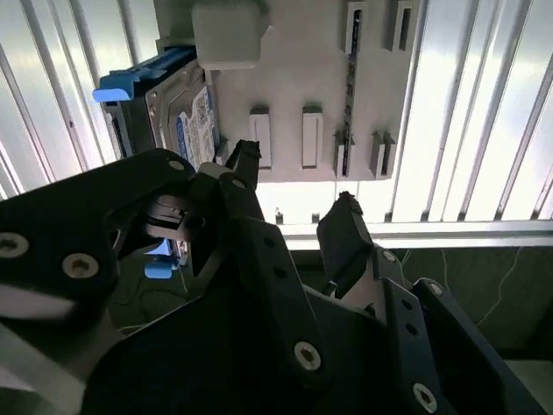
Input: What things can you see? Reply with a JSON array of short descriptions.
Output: ["black gripper fingers", "grey board with raised slots", "metallic device with a label", "blue plastic parts", "ridged metallic surface", "thin wires"]
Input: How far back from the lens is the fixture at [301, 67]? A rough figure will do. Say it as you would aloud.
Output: twenty-nine centimetres
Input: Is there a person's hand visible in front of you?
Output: No, there is no person's hand in view.
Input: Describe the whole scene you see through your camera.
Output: Your black gripper fingers fill the lower part of the view, in front of a bright, ridged metallic surface. Beyond them is a flat grey board with several raised slots and blocks on it. At the upper left, a metallic device with a label is held in a part with bright blue ends.
